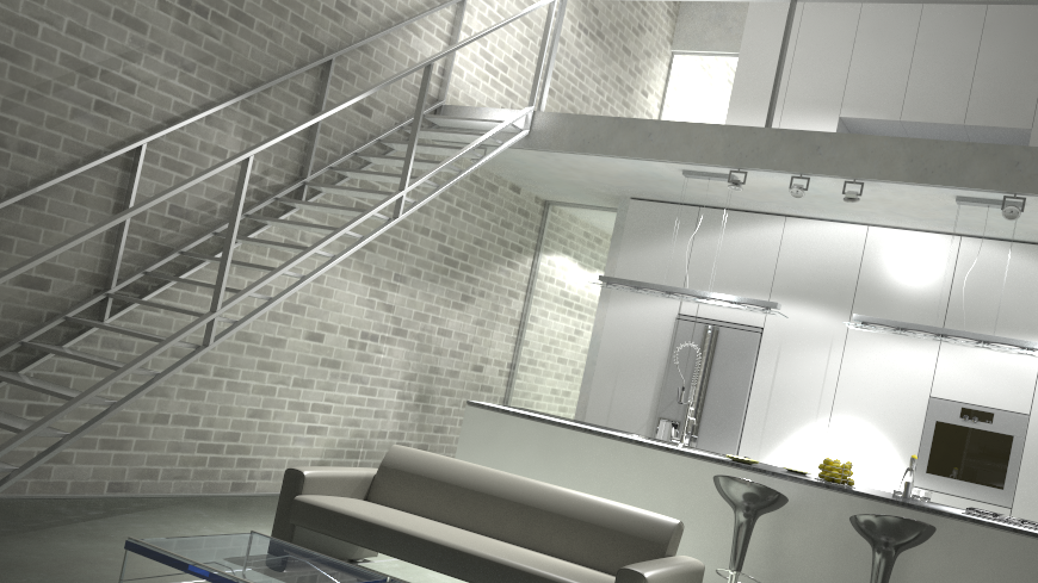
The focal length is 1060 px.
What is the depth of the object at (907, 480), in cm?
687.3
